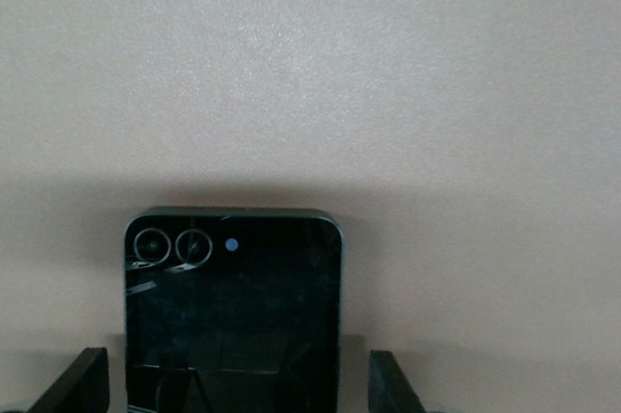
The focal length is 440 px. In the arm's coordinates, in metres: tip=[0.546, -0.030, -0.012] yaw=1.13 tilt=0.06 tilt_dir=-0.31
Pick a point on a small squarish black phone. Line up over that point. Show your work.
Small squarish black phone: pixel (232, 290)
Going straight down, the gripper lands at: (239, 360)
Error right in the picture ≈ 0.001 m
Error up in the picture ≈ 0.036 m
Picture right, in the arm's axes = (cos(yaw), sin(yaw)) = (cos(1.13), sin(1.13)) = (0.427, 0.904)
Picture up, in the arm's axes = (-sin(yaw), cos(yaw)) = (-0.904, 0.427)
Move = error right × picture right + error up × picture up = 0.001 × (0.427, 0.904) + 0.036 × (-0.904, 0.427) = (-0.032, 0.016) m
Target = tip + move = (0.546, -0.030) + (-0.032, 0.016) = (0.514, -0.014) m
Length of the move = √((-0.032)² + 0.016²) = 0.036 m
Lined up already (within 0.02 m)? 0.036 ≥ 0.02, so no
